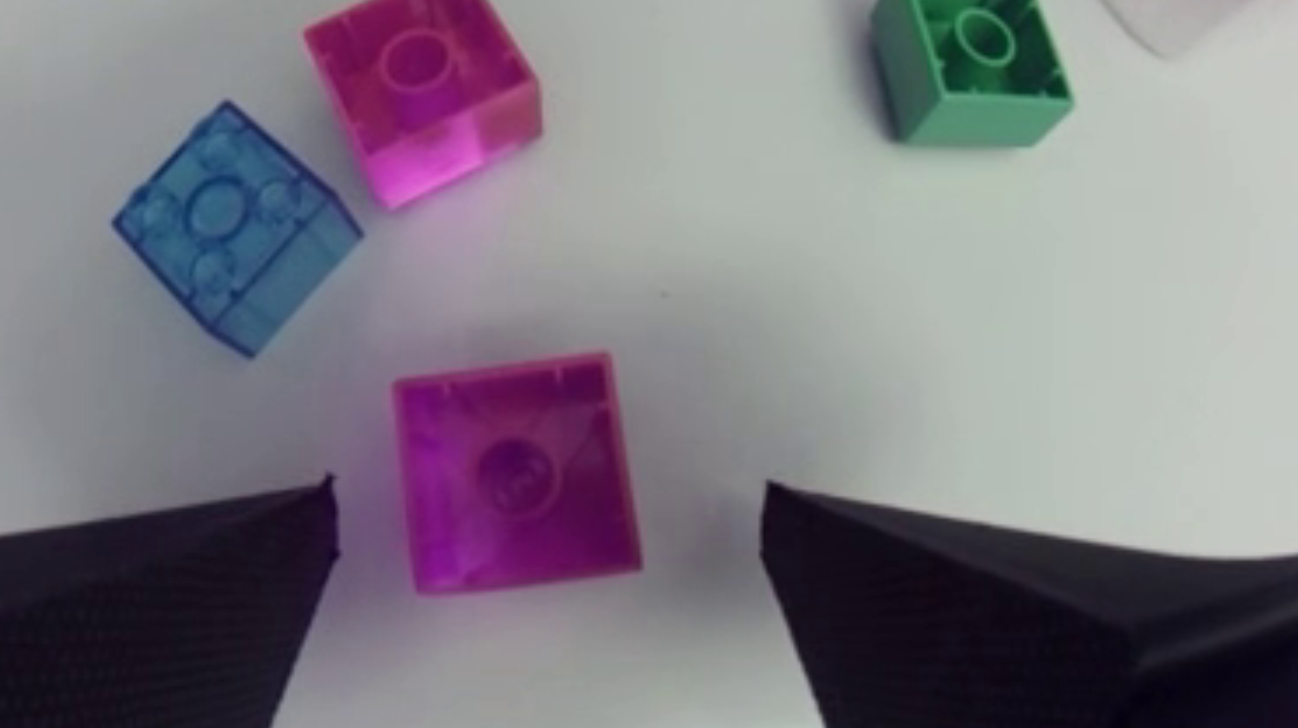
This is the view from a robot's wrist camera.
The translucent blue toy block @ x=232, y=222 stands 0.8 inches high.
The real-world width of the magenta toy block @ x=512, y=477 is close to 1.2 inches.
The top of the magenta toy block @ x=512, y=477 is 0.8 inches above the tabletop.
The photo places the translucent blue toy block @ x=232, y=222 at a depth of 4.9 inches.
